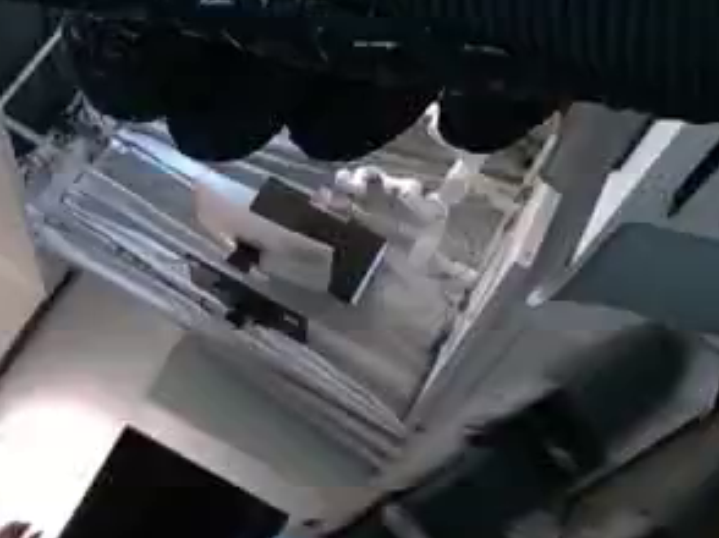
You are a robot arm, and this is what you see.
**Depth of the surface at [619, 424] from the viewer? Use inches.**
8.1 inches, roughly.

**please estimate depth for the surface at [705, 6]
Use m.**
I'd say 0.077 metres.

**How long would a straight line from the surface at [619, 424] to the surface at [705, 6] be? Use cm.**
Approximately 14.1 centimetres.

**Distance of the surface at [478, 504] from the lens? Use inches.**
I'd estimate 8.0 inches.

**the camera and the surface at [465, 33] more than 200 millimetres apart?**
no

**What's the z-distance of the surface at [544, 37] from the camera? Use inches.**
3.2 inches from the camera.

